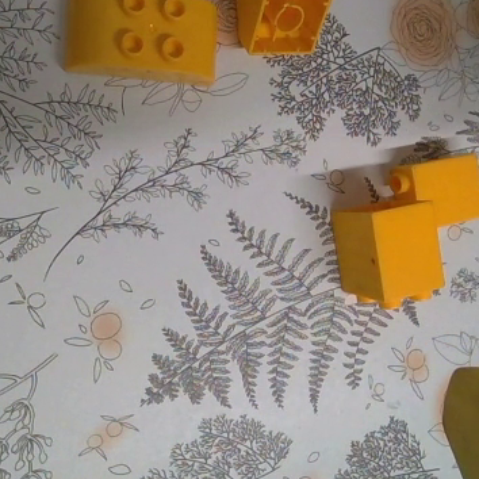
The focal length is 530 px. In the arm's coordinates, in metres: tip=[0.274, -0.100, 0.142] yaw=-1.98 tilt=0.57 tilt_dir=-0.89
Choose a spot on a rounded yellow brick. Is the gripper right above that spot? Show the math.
Rounded yellow brick: pixel (141, 30)
Where the gripper would land: (92, 302)
Error right in the picture ~ 0.017 m
Error up in the picture ~ 0.107 m
Picture right, in the arm's axes = (cos(yaw), sin(yaw)) = (cos(-1.98), sin(-1.98)) = (-0.398, -0.917)
Picture up, in the arm's axes = (-sin(yaw), cos(yaw)) = (0.917, -0.398)
Move = error right * picture right + error up * picture up = 0.017 * (-0.398, -0.917) + 0.107 * (0.917, -0.398) = (0.091, -0.058) m
Goal = tip + move = (0.274, -0.100) + (0.091, -0.058) = (0.365, -0.158) m
Distance to move = sqrt(0.091**2 + (-0.058)**2) = 0.108 m
Lined up (within 0.02 m)? 0.108 >= 0.02, so no
